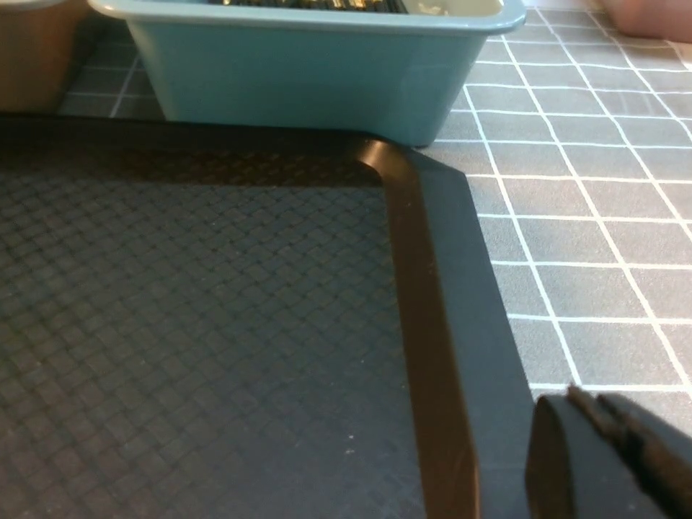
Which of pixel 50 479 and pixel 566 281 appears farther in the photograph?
pixel 566 281

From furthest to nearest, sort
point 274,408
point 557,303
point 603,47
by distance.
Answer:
1. point 603,47
2. point 557,303
3. point 274,408

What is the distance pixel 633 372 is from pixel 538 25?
0.408m

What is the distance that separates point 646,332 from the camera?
31.1cm

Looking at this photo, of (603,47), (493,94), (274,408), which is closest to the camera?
(274,408)

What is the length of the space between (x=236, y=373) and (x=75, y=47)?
28.0 cm

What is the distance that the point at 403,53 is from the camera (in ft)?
1.184

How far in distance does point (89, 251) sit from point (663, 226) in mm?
313

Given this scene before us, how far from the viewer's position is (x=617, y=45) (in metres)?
0.575

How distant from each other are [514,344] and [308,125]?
21.3 centimetres

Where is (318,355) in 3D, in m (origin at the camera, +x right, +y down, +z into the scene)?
(-0.012, 0.041, 0.281)

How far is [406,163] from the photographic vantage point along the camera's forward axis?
36.6cm

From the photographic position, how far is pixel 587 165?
1.388ft

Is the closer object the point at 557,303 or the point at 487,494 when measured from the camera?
the point at 487,494

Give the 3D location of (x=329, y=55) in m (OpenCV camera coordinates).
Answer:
(-0.009, -0.111, 0.360)

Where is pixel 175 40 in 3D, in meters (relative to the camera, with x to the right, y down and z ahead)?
(-0.090, -0.116, 0.349)

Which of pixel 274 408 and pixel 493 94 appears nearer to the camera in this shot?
pixel 274 408

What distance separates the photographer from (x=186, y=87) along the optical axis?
0.378 m

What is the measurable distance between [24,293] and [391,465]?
183 mm

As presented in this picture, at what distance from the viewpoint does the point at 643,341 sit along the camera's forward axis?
1.005 feet

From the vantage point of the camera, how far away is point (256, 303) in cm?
30.3

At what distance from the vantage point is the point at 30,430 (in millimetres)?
244

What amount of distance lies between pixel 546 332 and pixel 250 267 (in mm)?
145
